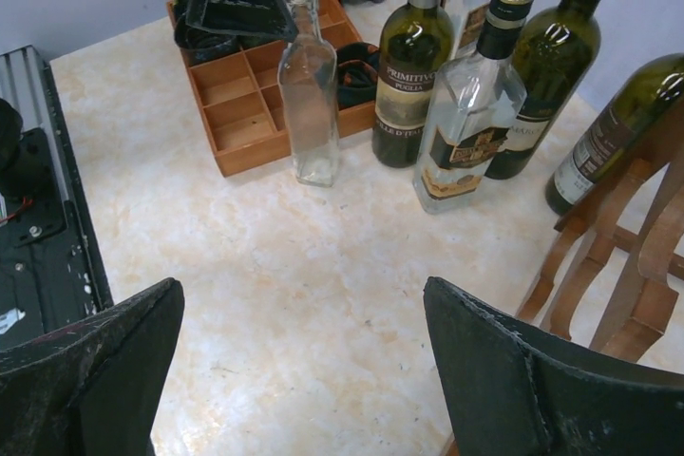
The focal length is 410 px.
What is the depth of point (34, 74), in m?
0.692
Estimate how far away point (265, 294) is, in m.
0.494
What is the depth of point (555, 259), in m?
0.467
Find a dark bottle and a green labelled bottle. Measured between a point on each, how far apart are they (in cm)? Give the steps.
Dark bottle: pixel (654, 87), depth ≈ 35.2 cm
Green labelled bottle: pixel (416, 42), depth ≈ 38.7 cm
Difference across the image ≈ 20.5 cm
Depth difference = 38.7 - 35.2 = 3.5 cm
Distance = √(difference across the image² + depth difference²) = √(20.5² + 3.5²) = 20.8 cm
